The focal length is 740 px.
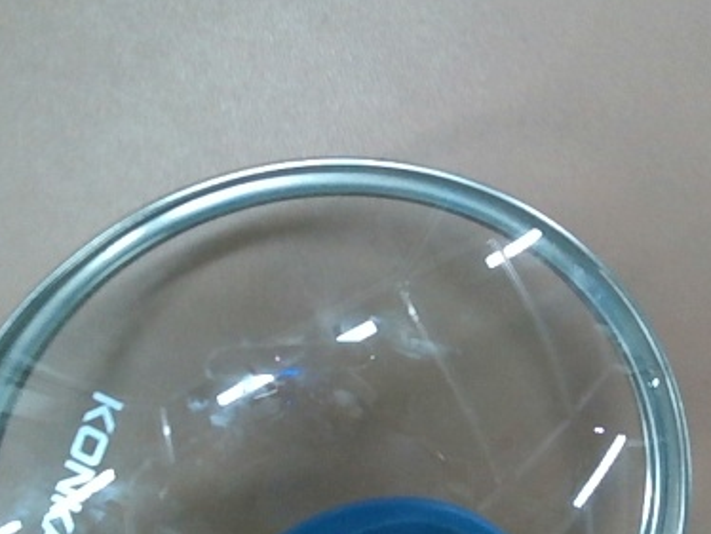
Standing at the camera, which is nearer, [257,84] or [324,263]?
[324,263]

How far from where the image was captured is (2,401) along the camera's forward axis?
6.82 inches

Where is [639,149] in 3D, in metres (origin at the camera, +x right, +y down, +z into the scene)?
(0.087, -0.036, 0.221)

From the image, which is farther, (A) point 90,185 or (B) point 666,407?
(A) point 90,185

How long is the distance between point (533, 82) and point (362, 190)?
0.07 metres

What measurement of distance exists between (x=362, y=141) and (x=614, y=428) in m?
0.11

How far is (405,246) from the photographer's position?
187 mm

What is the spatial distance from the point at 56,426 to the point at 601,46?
0.596ft

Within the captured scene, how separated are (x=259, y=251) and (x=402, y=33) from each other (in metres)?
0.08

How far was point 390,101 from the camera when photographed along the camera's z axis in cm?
21.4

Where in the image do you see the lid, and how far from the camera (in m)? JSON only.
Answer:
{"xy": [307, 386], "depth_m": 0.189}

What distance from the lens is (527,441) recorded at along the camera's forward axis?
0.638ft

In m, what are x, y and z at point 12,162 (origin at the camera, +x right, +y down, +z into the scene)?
(-0.089, -0.027, 0.208)

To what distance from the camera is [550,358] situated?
0.638 feet

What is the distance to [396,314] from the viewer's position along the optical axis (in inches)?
7.50

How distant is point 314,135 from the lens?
213mm

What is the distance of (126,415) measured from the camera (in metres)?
0.18
